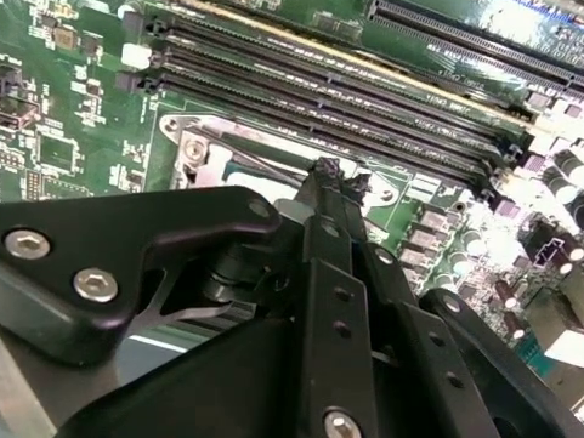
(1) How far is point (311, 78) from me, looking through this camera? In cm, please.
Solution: roughly 17.8cm
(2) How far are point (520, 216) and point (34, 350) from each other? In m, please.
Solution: roughly 0.197m
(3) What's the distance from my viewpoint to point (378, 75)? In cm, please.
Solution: roughly 17.7cm
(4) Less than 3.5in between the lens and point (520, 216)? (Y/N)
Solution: N
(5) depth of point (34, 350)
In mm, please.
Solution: roughly 69mm
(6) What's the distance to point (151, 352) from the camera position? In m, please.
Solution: roughly 0.248m
